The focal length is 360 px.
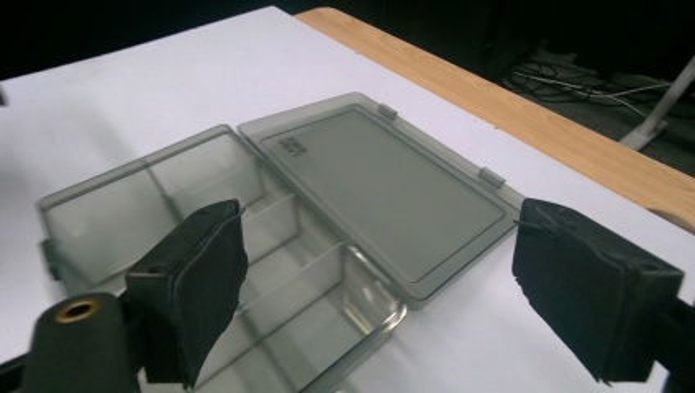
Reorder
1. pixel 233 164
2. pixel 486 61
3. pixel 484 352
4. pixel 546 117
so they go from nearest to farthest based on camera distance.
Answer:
pixel 484 352
pixel 233 164
pixel 546 117
pixel 486 61

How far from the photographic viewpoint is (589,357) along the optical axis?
7.0 cm

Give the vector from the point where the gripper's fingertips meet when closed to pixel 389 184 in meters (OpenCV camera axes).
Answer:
(0.025, -0.019, 0.172)

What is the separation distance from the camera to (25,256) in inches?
9.47

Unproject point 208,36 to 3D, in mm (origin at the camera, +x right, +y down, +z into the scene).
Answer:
(-181, -212, 466)

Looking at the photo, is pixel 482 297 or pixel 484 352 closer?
pixel 484 352

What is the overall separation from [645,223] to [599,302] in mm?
258

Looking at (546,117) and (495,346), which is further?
(546,117)

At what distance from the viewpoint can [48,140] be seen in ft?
1.064

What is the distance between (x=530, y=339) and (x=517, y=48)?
1661 mm

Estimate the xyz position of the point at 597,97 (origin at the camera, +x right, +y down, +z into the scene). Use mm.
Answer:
(1065, -425, 1495)

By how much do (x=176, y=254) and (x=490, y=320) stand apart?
196 mm

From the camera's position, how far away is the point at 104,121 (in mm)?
343

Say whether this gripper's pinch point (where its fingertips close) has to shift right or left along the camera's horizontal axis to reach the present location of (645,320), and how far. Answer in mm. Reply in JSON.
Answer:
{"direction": "right", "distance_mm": 42}

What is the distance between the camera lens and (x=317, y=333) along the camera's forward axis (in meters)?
0.204

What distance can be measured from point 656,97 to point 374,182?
1803 mm

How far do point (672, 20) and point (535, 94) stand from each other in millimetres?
557

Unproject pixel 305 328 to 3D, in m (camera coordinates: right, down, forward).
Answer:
(-0.023, 0.076, 0.206)

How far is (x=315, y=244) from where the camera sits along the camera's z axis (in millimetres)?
246

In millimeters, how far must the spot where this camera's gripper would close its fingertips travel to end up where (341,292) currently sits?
120

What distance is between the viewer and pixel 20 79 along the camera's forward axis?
0.395 meters

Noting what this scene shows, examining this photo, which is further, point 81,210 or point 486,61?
point 486,61

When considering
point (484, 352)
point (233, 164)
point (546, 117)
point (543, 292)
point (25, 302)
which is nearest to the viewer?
point (543, 292)

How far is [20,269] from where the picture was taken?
0.234 metres

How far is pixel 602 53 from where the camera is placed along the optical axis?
159.2cm

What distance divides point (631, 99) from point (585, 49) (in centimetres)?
32.3

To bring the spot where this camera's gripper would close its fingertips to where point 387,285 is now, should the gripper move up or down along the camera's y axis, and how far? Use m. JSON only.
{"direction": "down", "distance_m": 0.036}
